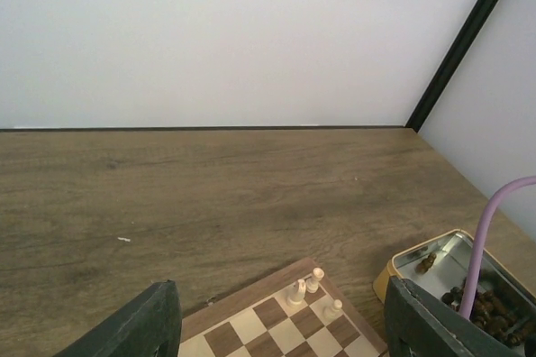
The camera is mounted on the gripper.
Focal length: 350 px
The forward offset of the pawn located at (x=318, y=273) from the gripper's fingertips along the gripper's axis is 25.9 centimeters.
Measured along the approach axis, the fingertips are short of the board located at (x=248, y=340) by 18.6 centimeters.
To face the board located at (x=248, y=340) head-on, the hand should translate 3.5 centimeters to the left and 23.9 centimeters down.
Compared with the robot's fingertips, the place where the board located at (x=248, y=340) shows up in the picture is lower.
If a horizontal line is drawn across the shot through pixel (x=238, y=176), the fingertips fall below it.
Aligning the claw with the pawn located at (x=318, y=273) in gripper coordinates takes 4.4 centimeters to the right and 21.4 centimeters down.
